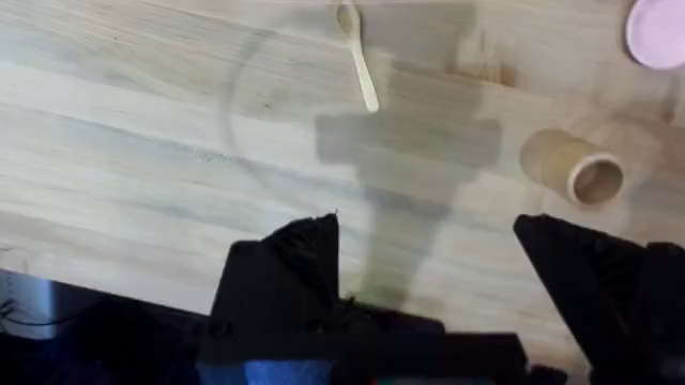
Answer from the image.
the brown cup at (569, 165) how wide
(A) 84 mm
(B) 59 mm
B
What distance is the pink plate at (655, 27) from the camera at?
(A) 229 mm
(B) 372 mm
B
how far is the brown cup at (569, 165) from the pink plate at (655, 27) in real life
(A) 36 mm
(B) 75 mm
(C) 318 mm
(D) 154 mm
D
